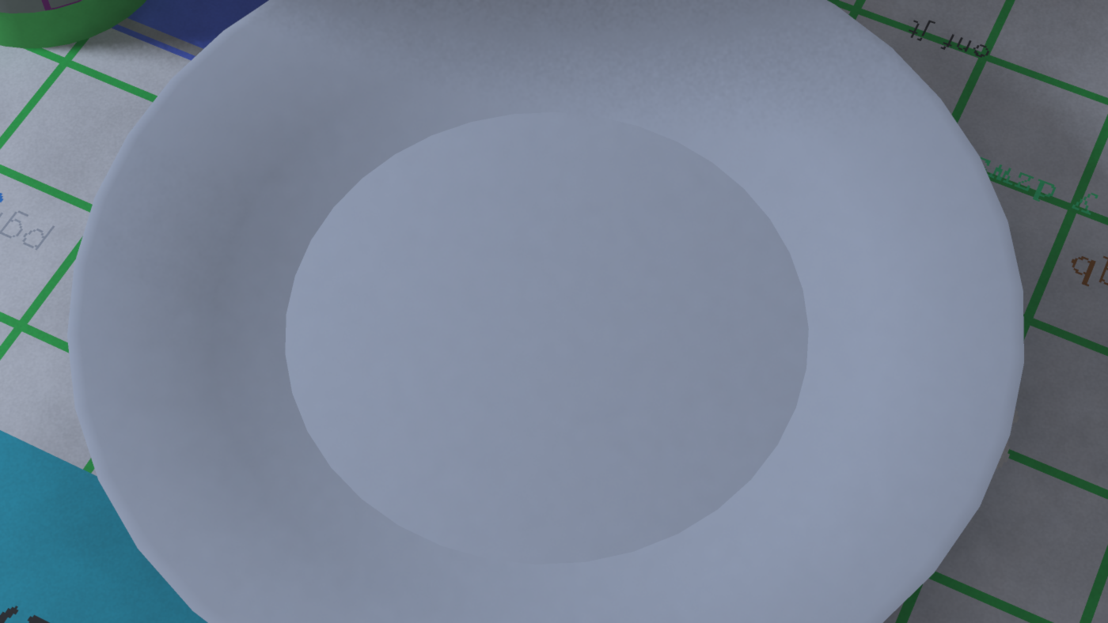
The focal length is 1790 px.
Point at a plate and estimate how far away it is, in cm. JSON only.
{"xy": [546, 317], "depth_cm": 44.8}
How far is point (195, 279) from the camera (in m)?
0.443
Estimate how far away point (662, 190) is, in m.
0.467
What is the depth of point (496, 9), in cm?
48.4
